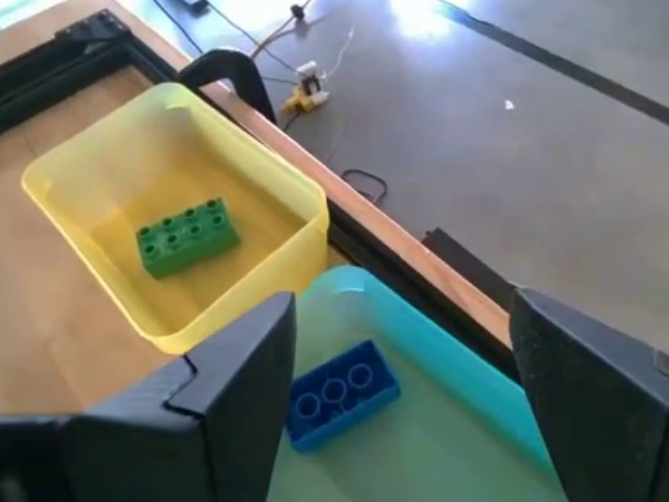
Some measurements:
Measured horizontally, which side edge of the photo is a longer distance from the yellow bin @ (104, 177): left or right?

right

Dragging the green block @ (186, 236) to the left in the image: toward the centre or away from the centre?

away from the centre

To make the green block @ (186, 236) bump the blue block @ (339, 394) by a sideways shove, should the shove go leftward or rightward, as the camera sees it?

rightward

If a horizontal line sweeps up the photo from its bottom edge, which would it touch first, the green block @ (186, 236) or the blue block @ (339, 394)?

the blue block

